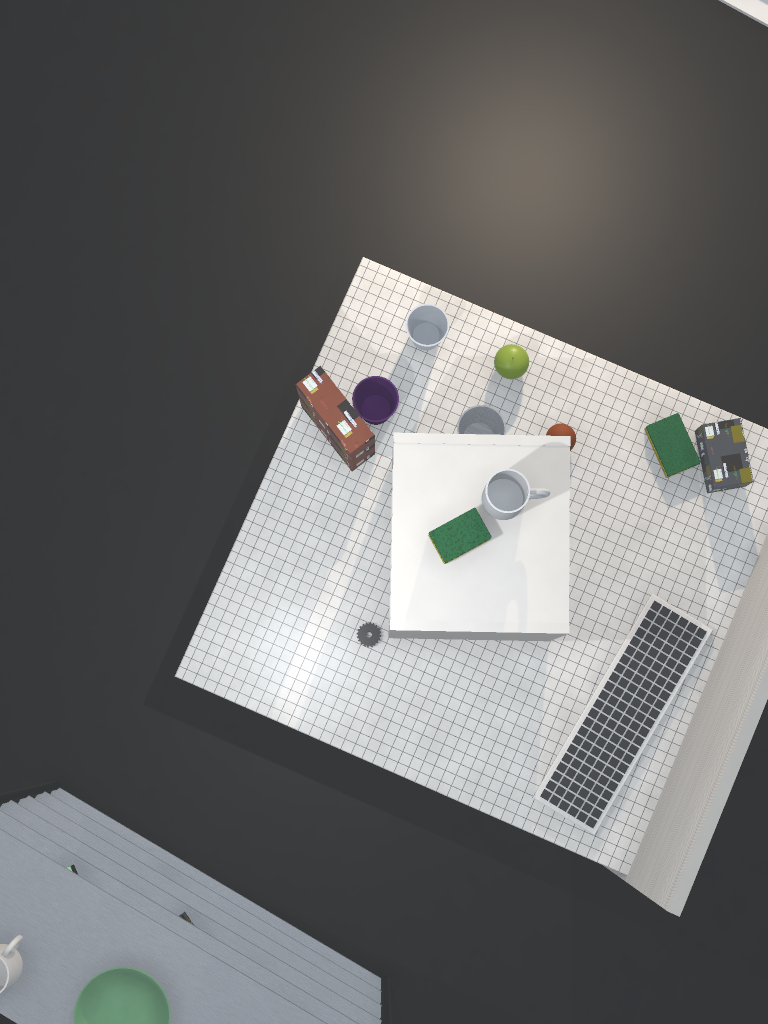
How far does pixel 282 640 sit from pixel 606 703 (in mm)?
604

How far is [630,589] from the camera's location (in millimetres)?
2971

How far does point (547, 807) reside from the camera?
2.92 metres

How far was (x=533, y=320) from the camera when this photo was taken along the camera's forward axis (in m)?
3.85

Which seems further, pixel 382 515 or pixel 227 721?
pixel 227 721

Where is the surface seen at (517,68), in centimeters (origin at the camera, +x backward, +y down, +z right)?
(-393.0, -108.5, 32.7)

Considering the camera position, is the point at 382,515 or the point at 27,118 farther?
the point at 27,118

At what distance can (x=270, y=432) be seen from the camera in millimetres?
3820

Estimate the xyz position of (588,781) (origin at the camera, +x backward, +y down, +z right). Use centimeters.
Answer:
(-291.1, 48.8, 37.1)

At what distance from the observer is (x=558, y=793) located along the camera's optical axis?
290.9 cm

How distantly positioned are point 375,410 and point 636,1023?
161.6 centimetres

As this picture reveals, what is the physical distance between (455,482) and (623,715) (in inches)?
23.01

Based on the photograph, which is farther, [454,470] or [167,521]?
[167,521]

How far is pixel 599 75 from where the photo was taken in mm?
3928

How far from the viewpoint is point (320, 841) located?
12.157 ft

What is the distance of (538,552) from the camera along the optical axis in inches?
104.80

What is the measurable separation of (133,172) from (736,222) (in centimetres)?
146.5
